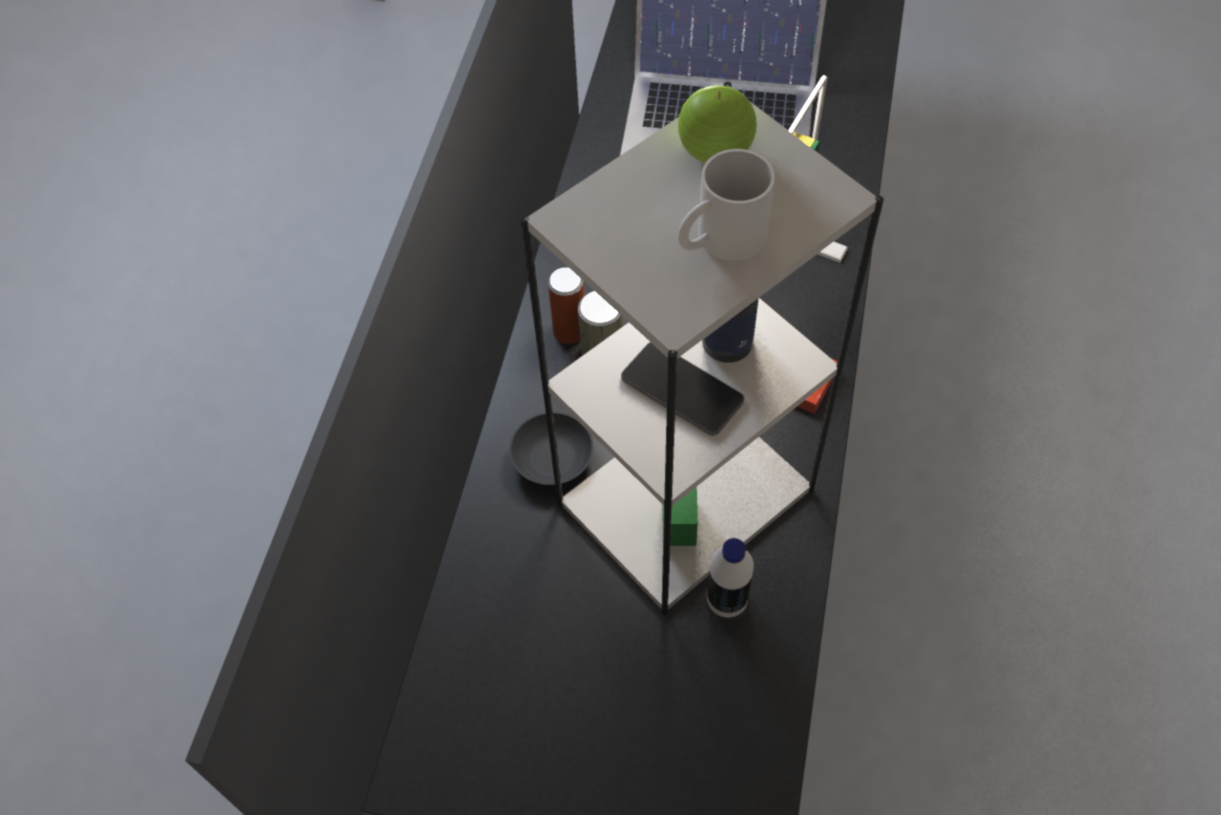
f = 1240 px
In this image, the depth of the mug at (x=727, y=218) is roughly 1.18 m.
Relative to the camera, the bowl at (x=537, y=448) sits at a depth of 1.85 m.
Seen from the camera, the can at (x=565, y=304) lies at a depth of 1.86 m.
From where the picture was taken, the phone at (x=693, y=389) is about 1.51 m away.
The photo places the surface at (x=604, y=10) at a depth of 3.43 m.
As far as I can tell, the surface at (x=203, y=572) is 2.55 m from the camera.
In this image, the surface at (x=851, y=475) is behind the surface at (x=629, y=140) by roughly 0.47 m.
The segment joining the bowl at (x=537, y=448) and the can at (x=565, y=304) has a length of 0.22 m.
